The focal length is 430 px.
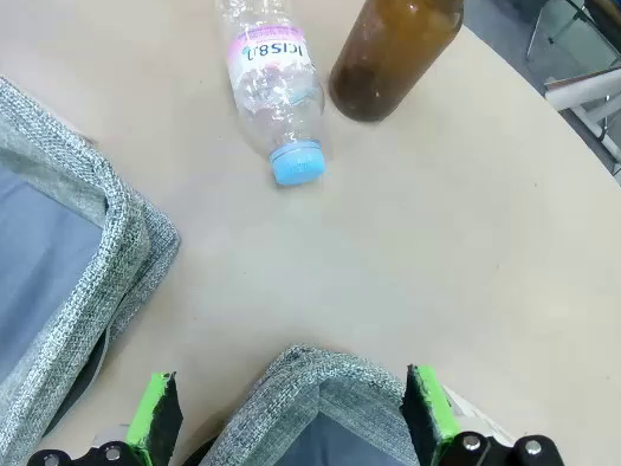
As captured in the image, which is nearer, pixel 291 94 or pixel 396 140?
pixel 291 94

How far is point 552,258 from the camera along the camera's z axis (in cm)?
32.2

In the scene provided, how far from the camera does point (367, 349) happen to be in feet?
0.897

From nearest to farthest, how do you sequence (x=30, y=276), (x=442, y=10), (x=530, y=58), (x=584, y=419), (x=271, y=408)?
1. (x=271, y=408)
2. (x=442, y=10)
3. (x=30, y=276)
4. (x=584, y=419)
5. (x=530, y=58)

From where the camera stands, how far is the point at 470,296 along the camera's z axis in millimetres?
297

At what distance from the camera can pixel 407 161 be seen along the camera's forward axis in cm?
30.8

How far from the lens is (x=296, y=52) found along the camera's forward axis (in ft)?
0.830

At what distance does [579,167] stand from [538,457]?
13.98 inches

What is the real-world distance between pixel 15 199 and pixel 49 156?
110mm

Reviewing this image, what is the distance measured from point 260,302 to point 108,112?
0.558ft

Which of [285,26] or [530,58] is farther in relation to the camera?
[530,58]

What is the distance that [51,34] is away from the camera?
272 millimetres

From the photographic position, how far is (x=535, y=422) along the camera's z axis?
290 mm

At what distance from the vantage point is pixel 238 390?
0.822ft

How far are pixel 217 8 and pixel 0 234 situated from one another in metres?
0.235

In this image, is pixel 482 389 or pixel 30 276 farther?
pixel 482 389

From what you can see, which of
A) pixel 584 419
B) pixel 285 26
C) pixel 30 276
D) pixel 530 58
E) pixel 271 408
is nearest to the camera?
pixel 271 408

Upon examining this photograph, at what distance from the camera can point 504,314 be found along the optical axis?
30.1 centimetres

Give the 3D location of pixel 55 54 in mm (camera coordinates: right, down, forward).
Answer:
(-195, -142, 269)

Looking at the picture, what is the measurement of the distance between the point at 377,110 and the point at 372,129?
0.077 ft

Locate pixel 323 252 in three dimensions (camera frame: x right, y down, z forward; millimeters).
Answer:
(9, 13, 281)

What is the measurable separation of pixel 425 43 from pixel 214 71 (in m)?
0.156

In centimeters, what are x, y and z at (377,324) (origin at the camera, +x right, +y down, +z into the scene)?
(4.5, 6.1, 27.8)
